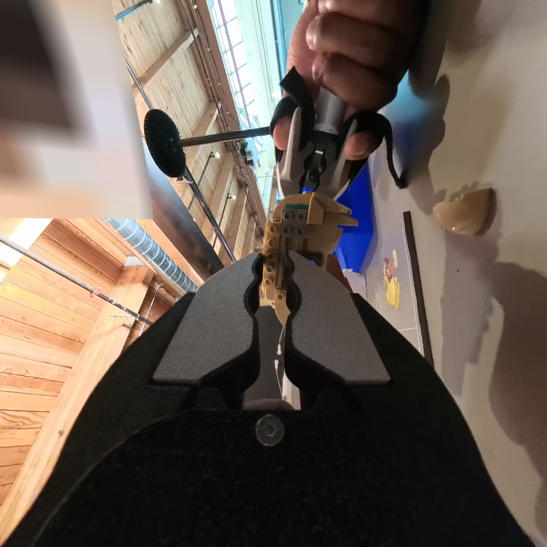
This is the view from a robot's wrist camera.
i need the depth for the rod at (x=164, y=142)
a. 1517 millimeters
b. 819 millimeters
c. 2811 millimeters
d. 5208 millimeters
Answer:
a
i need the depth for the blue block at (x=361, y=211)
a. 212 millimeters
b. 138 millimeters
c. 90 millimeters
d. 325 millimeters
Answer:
d
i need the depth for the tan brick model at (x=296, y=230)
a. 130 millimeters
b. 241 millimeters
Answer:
a
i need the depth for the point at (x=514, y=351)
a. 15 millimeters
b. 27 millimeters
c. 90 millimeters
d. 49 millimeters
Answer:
c
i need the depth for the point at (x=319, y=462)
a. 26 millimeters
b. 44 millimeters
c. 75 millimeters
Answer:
b
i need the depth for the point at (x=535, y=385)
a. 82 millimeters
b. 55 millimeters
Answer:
a
